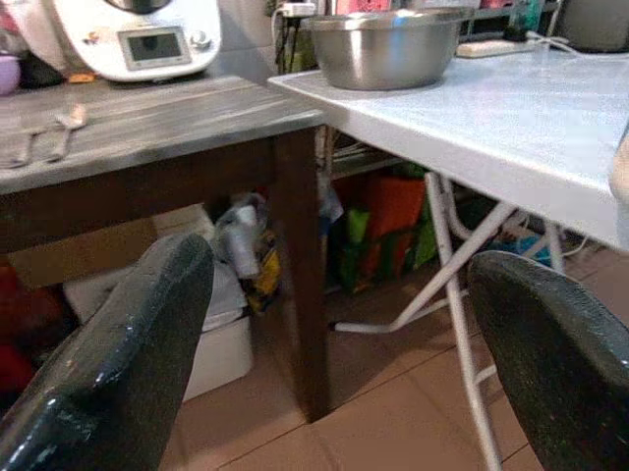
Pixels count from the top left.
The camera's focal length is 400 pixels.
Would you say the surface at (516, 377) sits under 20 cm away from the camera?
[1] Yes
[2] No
[1] Yes
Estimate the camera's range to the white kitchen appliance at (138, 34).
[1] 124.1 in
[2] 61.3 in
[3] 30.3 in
[3] 30.3 in
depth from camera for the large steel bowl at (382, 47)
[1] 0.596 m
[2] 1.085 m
[1] 0.596 m
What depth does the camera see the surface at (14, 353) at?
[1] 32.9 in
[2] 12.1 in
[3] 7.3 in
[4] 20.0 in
[1] 32.9 in
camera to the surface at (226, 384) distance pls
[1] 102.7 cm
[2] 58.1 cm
[1] 102.7 cm
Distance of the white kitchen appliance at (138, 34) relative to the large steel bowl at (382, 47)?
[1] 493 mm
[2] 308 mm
[1] 493 mm
